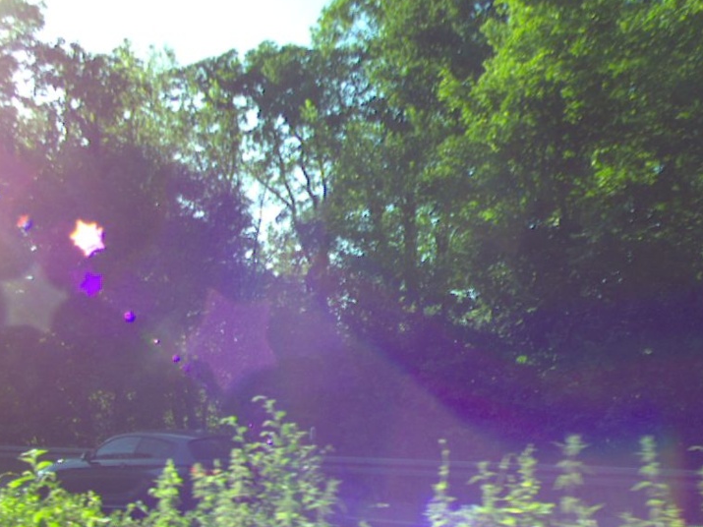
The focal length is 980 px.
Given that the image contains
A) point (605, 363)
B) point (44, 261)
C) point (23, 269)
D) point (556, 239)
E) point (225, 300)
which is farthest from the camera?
point (44, 261)

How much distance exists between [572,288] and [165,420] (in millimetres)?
10689

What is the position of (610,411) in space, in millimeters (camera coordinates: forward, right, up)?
(18250, 4589, -2625)

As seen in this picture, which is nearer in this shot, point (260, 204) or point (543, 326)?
point (543, 326)

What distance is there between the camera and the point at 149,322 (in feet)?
78.8

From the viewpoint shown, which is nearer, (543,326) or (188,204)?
(543,326)

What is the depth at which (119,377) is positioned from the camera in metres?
24.8

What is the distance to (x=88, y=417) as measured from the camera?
1005 inches

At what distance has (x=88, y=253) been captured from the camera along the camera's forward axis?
86.9ft

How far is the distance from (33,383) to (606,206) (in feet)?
51.2

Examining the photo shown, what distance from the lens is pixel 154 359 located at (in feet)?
83.0

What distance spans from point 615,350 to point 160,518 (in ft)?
28.5

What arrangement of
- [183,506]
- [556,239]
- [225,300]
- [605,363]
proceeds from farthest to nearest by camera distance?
[225,300] → [556,239] → [605,363] → [183,506]

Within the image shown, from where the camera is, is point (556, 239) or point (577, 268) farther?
point (556, 239)

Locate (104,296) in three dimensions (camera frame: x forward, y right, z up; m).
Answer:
(26.00, -6.67, -0.82)

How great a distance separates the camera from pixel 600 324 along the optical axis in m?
18.1

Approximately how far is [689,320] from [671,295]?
5.00 feet

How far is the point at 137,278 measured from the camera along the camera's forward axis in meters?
25.3

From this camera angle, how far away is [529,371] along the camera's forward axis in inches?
741

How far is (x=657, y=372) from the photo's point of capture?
17.8 m

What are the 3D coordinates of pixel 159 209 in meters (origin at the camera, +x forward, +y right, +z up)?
(25.56, -5.04, 1.37)

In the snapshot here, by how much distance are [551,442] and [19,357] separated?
636 inches

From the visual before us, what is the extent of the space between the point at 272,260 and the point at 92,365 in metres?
5.52
